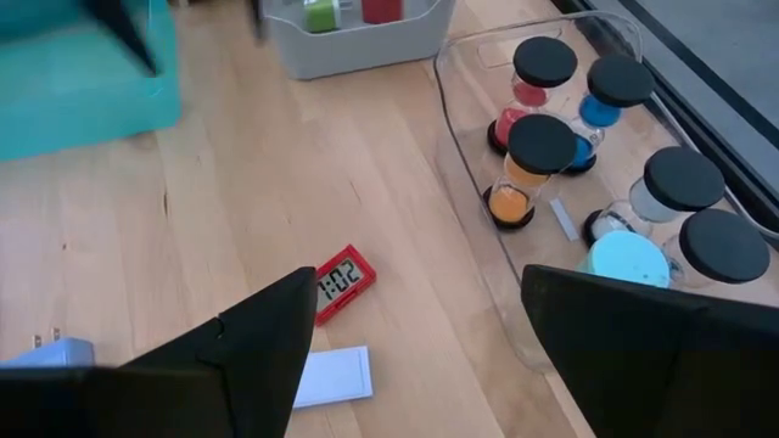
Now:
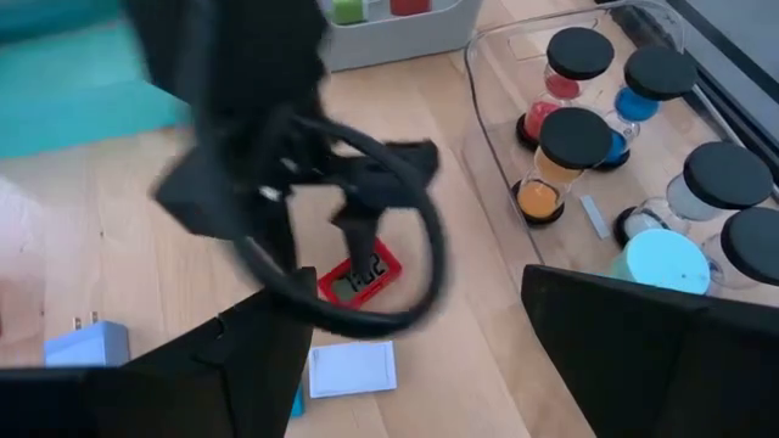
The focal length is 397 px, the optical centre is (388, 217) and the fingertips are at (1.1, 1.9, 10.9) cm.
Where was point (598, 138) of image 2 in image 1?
[564, 143]
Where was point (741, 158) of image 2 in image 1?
[696, 162]
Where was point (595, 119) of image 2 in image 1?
[561, 126]
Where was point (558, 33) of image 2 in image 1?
[523, 42]
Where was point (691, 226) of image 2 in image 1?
[654, 228]
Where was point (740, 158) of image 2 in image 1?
[695, 162]
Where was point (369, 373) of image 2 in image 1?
[344, 381]
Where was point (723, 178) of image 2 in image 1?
[681, 181]
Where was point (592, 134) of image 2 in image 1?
[558, 140]
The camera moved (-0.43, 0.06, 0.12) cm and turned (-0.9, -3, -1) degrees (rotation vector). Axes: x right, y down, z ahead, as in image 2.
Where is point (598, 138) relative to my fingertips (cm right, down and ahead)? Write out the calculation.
In image 1: (564, 143)
Lens distortion: small
Corrected for the turn = (564, 143) rotated by (0.9, 3, 1) degrees = (591, 138)
Disparity in x = 591 - 598 = -7 px, too small to triangulate
Depth by eye ≈ 25.3 cm
Right of the camera = (x - centre x) · depth / focal length = (598 - 388) · 25.3 / 397 = 13.4 cm
Down from the camera = (y - centre y) · depth / focal length = (138 - 217) · 25.3 / 397 = -5.0 cm
Offset = (right, down, depth) - fingertips = (13.4, -5.0, 25.3) - (1.1, 1.9, 10.9) = (12.3, -6.9, 14.4) cm
Would the fingertips close on that exact spot? no
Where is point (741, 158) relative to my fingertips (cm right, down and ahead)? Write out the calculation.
In image 1: (696, 162)
Lens distortion: small
Corrected for the turn = (696, 162) rotated by (0.9, 3, 1) degrees = (733, 159)
Disparity in x = 733 - 741 = -8 px, too small to triangulate
Depth by eye ≈ 24.3 cm
Right of the camera ≈ 21.9 cm
Down from the camera ≈ -3.6 cm
Offset = (right, down, depth) - fingertips = (21.9, -3.6, 24.3) - (1.1, 1.9, 10.9) = (20.8, -5.5, 13.4) cm
Would the fingertips close on that exact spot? no
